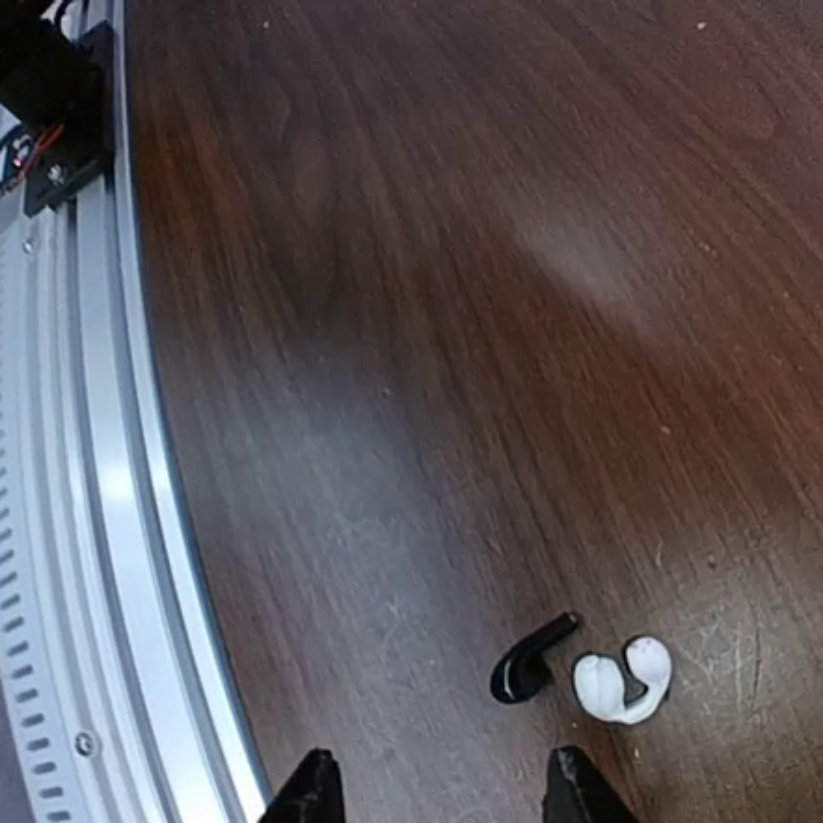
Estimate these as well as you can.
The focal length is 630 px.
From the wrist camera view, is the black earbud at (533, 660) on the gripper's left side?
No.
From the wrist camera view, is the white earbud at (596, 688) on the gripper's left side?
No.
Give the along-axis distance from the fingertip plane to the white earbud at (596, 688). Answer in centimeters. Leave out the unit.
6.2
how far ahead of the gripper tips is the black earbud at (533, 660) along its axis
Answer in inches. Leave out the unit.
3.0
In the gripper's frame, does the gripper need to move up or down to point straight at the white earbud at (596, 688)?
down
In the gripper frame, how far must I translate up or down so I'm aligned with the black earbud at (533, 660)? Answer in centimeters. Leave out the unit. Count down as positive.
4.4
